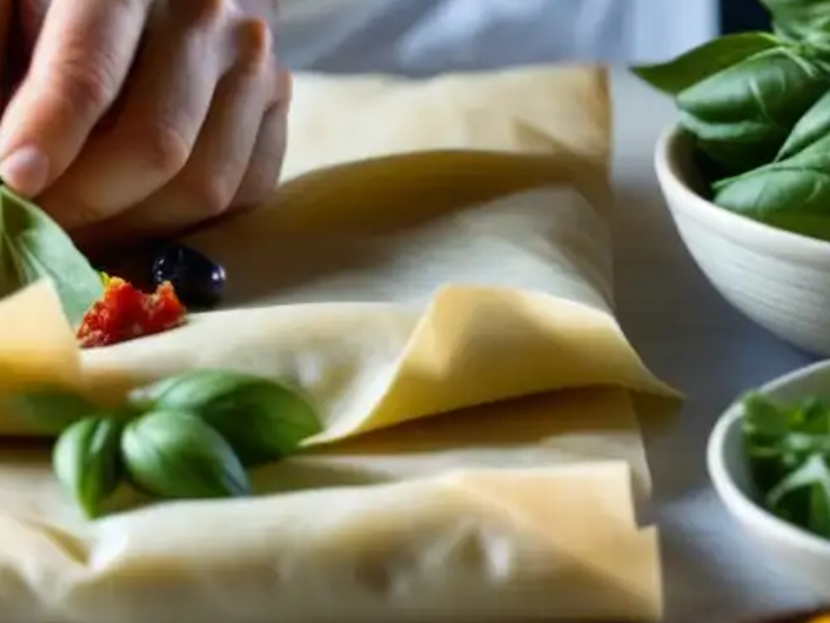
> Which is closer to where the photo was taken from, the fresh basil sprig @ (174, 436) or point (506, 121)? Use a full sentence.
Of point (506, 121) and the fresh basil sprig @ (174, 436), the one nearer the lens is the fresh basil sprig @ (174, 436).
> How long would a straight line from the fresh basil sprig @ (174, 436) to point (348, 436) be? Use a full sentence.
Going straight from the fresh basil sprig @ (174, 436) to point (348, 436) covers 8.1 cm.
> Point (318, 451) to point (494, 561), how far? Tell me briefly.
The Euclidean distance from point (318, 451) to point (494, 561) measures 9.4 cm.
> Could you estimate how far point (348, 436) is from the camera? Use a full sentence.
Seen from the camera, point (348, 436) lies at a depth of 114.1 cm.
